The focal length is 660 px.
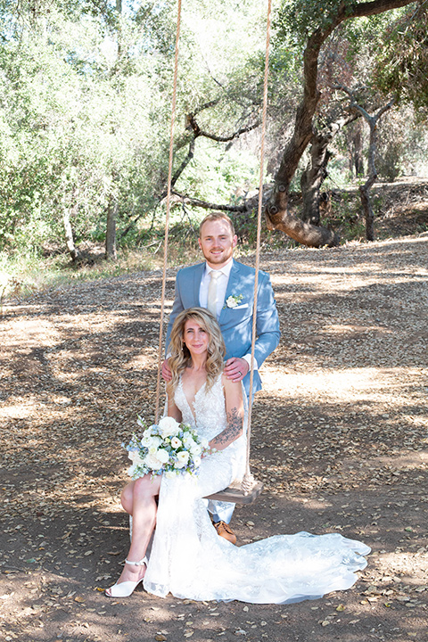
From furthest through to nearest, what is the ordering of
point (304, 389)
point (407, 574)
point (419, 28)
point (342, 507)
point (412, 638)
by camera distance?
1. point (419, 28)
2. point (304, 389)
3. point (342, 507)
4. point (407, 574)
5. point (412, 638)

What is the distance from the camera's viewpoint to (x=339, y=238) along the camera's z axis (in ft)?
47.1

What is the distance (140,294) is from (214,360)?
645 centimetres

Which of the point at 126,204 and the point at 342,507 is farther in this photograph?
the point at 126,204

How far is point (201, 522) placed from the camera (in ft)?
10.5

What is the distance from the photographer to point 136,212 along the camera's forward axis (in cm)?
1570

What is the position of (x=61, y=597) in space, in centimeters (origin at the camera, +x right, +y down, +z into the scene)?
(-71, 128, 306)

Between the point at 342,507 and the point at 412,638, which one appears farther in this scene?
the point at 342,507

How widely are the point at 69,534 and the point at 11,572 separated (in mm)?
502

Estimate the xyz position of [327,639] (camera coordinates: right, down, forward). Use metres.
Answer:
(0.46, 1.29, 2.68)

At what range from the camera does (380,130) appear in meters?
16.4

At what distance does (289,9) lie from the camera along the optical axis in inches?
365

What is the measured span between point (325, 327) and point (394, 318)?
2.91 ft

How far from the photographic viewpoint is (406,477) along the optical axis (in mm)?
4297

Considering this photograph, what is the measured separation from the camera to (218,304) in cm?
346

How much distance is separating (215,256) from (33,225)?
11.5 metres

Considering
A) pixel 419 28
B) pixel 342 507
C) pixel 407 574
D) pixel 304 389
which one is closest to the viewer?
pixel 407 574

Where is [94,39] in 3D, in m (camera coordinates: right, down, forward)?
(-2.66, -6.28, 14.76)

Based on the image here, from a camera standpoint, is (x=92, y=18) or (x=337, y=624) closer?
(x=337, y=624)

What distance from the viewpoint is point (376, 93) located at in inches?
484

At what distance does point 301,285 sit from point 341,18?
354cm

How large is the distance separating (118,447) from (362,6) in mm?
6415

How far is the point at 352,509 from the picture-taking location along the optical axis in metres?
3.88
